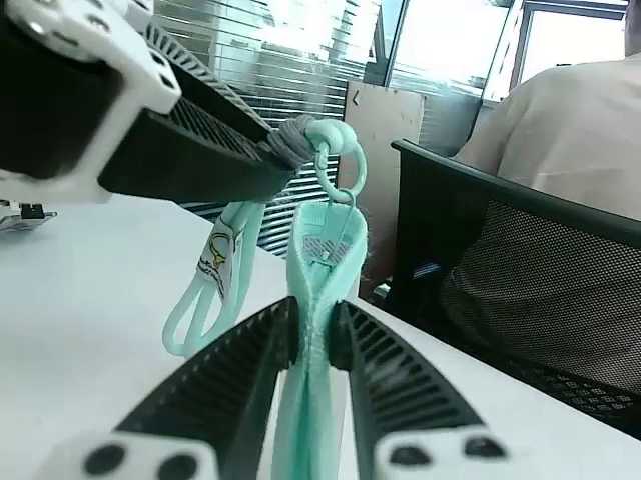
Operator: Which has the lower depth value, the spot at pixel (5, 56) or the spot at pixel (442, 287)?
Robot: spot at pixel (5, 56)
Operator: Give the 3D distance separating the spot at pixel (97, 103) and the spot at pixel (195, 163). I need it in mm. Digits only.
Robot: 28
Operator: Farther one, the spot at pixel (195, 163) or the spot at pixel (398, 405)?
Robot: spot at pixel (195, 163)
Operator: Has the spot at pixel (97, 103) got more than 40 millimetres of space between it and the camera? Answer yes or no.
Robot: yes
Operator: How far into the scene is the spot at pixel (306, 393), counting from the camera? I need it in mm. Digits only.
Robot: 129
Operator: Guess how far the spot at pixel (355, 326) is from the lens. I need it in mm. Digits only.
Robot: 119
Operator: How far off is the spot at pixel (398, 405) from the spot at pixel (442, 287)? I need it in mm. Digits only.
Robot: 711
